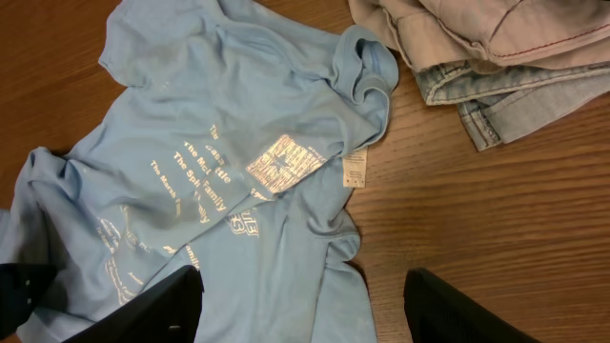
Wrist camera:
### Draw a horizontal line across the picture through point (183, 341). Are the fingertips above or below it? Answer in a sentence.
In the picture, the fingertips are above point (183, 341).

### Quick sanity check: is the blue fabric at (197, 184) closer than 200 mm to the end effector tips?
No.

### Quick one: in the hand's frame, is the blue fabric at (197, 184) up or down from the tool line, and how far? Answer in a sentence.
It's 86 mm down.

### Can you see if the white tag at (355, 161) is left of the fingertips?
No.

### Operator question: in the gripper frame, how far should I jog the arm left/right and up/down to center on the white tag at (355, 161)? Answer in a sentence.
You'd move 49 mm right and 44 mm down.

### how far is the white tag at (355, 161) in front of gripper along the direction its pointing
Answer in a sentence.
It's 201 mm.

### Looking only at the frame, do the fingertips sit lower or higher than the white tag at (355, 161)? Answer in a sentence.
The fingertips are lower in the frame.

